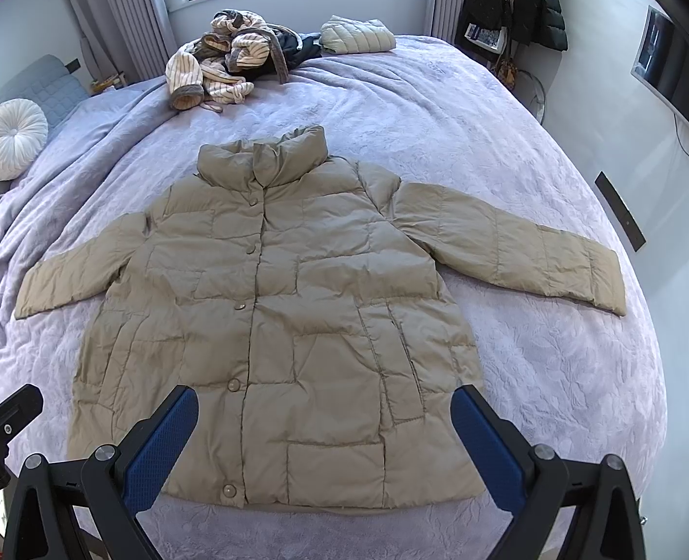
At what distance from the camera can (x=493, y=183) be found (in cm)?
52.3

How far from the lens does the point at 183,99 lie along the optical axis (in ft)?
2.325

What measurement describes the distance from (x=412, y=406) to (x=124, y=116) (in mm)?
1205

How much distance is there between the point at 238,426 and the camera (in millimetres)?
275

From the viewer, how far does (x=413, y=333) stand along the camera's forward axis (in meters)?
0.342

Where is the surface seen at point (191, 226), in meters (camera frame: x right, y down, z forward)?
(-0.256, -0.094, 0.453)

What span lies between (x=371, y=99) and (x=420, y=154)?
0.272 metres

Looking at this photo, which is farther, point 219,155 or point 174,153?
point 174,153

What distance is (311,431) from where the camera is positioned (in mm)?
277

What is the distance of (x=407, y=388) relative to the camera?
0.303 m

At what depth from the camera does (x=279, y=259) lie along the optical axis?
415 mm

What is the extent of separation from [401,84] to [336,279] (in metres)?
0.722

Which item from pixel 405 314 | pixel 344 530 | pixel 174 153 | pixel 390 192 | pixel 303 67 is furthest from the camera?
pixel 303 67

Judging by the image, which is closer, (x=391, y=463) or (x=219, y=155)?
(x=391, y=463)

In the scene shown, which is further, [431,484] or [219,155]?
[219,155]

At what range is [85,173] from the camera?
0.531m

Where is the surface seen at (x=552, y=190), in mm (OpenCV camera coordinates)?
(446, -197, 506)

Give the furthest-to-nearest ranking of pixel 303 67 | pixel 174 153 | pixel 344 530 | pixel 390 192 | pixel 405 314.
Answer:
pixel 303 67 → pixel 174 153 → pixel 390 192 → pixel 405 314 → pixel 344 530

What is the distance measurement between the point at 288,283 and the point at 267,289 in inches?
1.19

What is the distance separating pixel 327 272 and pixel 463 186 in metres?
0.323

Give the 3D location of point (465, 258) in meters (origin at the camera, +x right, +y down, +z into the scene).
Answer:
(0.170, -0.032, 0.397)

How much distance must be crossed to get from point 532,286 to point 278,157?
0.458 metres

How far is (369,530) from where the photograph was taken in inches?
9.20
